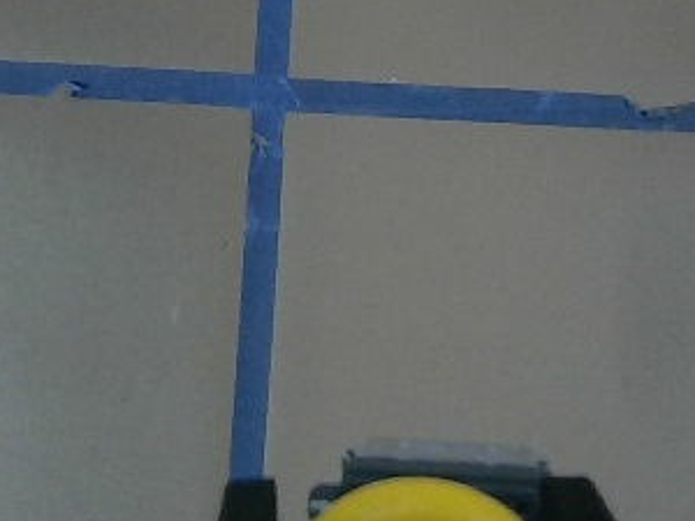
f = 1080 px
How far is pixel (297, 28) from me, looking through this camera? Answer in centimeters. 31.2
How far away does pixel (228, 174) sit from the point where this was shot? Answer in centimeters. 31.6
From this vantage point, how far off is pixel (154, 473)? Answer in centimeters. 32.4
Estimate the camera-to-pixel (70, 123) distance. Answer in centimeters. 31.5
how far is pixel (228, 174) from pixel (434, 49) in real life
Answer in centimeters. 7.1
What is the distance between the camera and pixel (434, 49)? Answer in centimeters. 31.2
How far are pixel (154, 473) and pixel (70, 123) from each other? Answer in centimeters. 10.6
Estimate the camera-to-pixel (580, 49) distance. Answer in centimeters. 31.2
